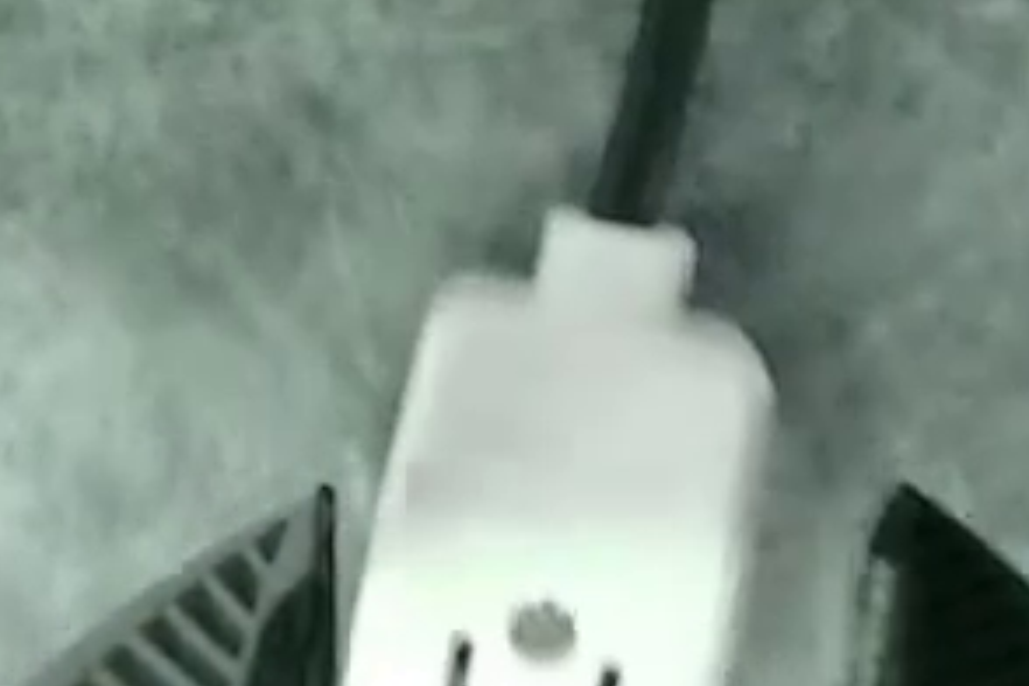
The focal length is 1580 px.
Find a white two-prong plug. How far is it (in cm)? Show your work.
Pixel: (568, 502)
Edges: (376, 523), (739, 600)
Apparent span = sqrt((739 - 376)^2 + (600 - 523)^2) = 371 px
True span ≈ 3.0 cm
Depth = focal length * true span / apparent span = 1580 * 3.0 / 371 = 12.8 cm
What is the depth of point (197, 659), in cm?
10.4
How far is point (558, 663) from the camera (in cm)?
12.8
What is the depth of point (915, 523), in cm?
11.9
